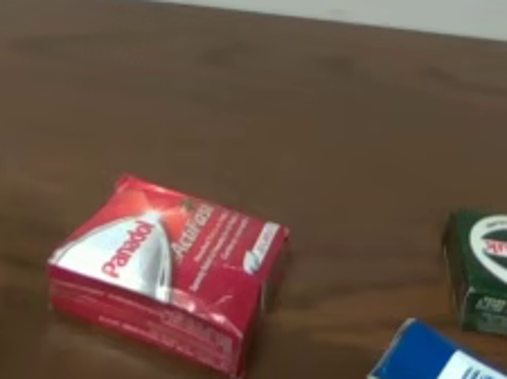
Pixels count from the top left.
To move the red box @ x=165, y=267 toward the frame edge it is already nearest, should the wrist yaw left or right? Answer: right
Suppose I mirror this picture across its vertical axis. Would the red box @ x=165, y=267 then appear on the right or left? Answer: right
